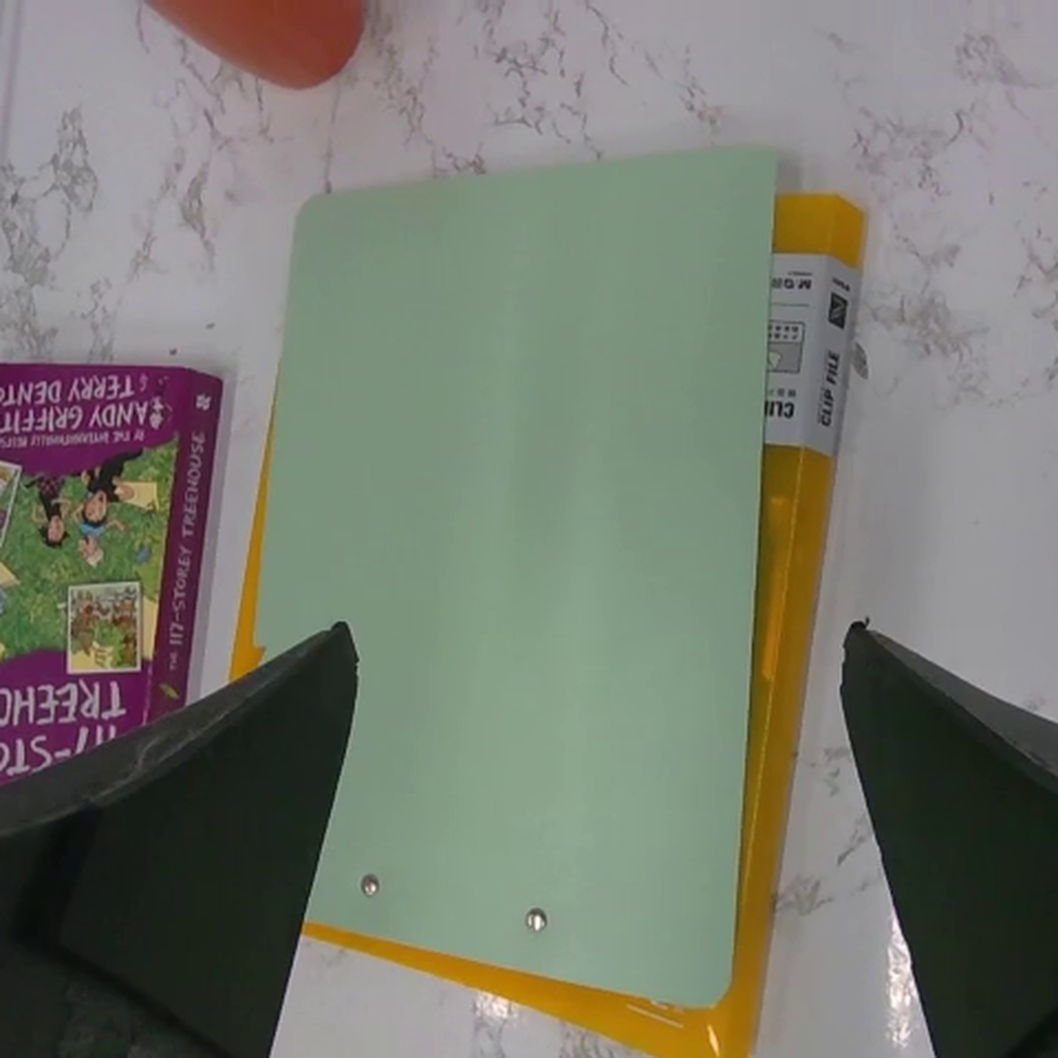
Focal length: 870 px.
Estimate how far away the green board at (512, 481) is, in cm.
33.9
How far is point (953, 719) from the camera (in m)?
0.10
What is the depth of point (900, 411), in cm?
31.5
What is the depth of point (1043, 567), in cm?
29.8
